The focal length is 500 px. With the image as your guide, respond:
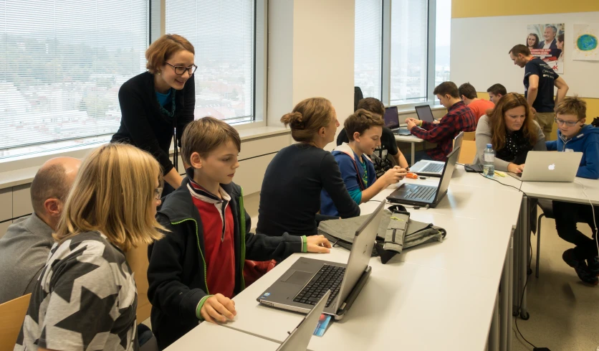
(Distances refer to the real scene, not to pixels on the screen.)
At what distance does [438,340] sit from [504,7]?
694 cm

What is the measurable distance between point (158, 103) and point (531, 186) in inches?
88.5

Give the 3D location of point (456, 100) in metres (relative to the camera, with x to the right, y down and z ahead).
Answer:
(1.65, -0.79, 5.31)

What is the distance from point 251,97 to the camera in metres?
4.70

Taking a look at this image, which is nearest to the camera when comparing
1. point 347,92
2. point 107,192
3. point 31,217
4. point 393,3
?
point 107,192

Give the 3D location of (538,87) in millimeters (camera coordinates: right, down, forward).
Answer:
(2754, -1007, 5797)

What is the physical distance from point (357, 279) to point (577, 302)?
2.30 metres

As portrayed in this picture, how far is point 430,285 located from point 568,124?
2.38 meters

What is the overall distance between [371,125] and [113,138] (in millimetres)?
1401

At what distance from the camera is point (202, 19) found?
401 centimetres

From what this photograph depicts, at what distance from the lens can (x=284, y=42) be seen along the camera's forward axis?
4.49 m

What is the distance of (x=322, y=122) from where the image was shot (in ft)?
7.77

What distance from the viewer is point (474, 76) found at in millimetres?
7480

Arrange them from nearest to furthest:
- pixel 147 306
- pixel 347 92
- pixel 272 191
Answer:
pixel 147 306 < pixel 272 191 < pixel 347 92

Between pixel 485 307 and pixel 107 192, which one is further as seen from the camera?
pixel 485 307

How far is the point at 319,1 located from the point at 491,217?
2.95 meters

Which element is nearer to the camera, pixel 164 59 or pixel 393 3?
pixel 164 59

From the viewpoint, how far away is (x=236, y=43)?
4.40 meters

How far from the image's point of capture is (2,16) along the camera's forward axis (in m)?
2.67

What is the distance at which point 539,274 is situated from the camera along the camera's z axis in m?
3.64

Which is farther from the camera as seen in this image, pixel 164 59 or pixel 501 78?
pixel 501 78

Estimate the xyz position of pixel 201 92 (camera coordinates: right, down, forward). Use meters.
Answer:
(-0.79, -0.67, 4.07)

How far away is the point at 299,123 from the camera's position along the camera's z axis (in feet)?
7.87
